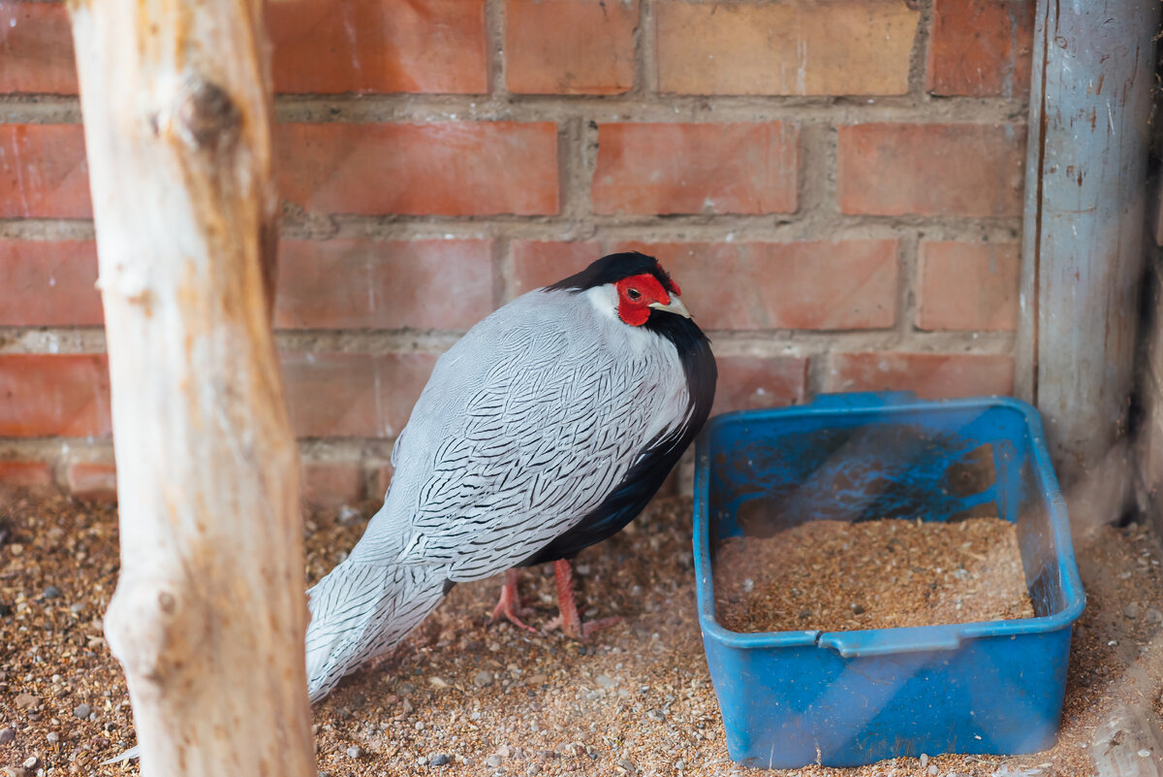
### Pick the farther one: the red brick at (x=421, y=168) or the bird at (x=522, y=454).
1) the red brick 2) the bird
1) the red brick

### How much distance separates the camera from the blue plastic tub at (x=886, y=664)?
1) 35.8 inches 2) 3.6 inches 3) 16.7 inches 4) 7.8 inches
1) 35.8 inches

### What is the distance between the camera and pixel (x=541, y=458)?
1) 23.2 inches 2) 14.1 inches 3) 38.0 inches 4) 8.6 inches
3) 38.0 inches

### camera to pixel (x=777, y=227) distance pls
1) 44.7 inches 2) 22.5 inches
1) 44.7 inches

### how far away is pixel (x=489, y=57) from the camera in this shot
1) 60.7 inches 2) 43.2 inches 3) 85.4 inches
2) 43.2 inches

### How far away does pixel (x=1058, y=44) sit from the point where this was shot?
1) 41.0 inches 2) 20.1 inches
1) 41.0 inches

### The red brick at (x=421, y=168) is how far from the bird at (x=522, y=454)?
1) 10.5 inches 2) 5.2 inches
1) 10.5 inches

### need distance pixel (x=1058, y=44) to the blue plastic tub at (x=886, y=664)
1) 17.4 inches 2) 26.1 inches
1) 17.4 inches

